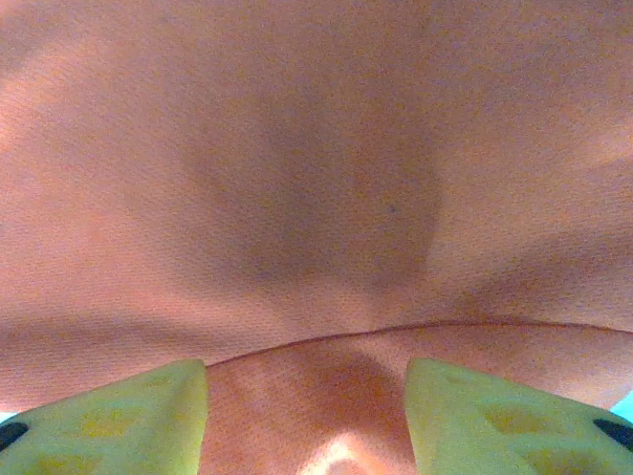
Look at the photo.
fingertip-to-cloth near (368, 171) distance: 5.5 cm
